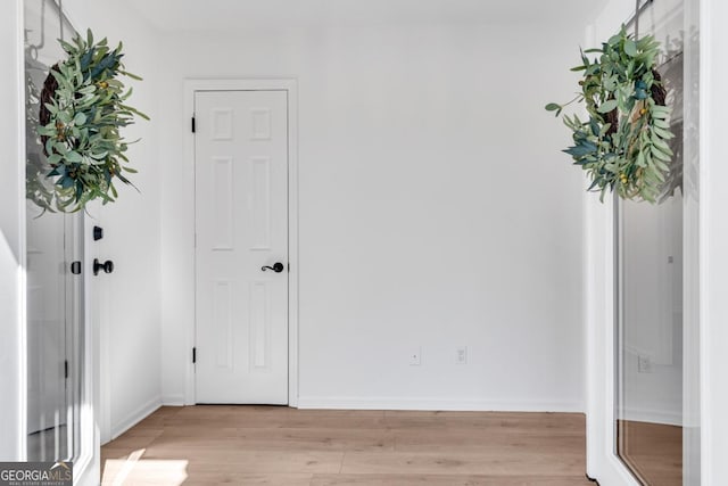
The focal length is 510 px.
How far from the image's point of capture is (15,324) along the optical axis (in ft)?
5.57

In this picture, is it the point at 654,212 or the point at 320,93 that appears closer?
the point at 654,212

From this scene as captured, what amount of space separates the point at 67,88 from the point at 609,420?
2.50m

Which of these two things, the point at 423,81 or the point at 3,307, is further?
the point at 423,81

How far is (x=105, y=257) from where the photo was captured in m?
2.83

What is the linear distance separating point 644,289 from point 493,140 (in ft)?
5.42

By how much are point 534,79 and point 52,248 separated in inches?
113

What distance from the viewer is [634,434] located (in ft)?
6.68

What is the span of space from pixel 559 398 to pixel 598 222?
1524 millimetres

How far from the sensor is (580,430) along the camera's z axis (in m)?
3.00

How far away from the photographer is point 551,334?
333 cm

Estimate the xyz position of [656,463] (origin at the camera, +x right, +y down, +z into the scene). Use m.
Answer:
(1.04, 0.78, 1.82)

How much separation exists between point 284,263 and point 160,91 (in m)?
1.42

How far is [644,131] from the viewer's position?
1.58 metres

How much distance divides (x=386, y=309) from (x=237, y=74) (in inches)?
72.9

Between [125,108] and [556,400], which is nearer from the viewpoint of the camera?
[125,108]

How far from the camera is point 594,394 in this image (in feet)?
7.65

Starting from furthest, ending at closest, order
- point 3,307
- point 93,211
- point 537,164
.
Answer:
point 537,164 → point 93,211 → point 3,307

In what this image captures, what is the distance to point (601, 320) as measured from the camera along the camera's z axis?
2.28 m

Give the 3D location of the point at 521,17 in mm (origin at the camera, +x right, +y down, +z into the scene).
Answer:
(991, -1417, 3225)

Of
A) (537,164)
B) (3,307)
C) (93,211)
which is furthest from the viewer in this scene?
(537,164)

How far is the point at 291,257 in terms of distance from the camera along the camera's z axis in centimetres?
340

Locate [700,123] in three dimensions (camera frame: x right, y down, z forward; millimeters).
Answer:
(917, -326, 1398)
